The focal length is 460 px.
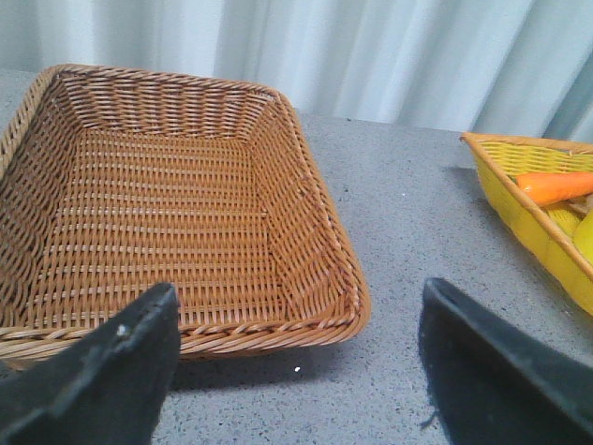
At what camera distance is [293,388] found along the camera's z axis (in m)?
0.304

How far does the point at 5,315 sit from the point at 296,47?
0.484 meters

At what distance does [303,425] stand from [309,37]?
488 mm

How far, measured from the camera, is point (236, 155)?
480 mm

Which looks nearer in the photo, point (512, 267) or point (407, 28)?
point (512, 267)

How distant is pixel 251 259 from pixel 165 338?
0.265m

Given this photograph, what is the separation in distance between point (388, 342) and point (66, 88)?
1.213 feet

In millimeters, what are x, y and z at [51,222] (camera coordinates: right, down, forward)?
(-184, 0, 352)

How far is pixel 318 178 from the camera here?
0.383 m

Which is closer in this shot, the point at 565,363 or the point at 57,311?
the point at 565,363

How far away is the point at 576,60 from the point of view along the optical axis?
27.30 inches

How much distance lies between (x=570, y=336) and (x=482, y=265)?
3.60 inches

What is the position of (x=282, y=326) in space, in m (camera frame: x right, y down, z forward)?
(-0.008, 0.057, 0.258)

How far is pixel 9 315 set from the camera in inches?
10.79

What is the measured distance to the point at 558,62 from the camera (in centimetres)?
69.9

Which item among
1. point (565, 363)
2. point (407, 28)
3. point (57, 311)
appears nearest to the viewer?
point (565, 363)

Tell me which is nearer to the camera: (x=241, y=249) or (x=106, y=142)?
(x=241, y=249)

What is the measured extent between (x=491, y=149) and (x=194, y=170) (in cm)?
34.3

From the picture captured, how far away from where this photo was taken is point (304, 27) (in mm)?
599

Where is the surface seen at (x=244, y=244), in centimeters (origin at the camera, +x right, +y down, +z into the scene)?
(-4.2, 1.8, 37.9)

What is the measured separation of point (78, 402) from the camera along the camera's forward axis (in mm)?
65

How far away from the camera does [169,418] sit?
27.2 cm

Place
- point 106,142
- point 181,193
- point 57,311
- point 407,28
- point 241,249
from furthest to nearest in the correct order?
point 407,28 > point 106,142 > point 181,193 > point 241,249 > point 57,311
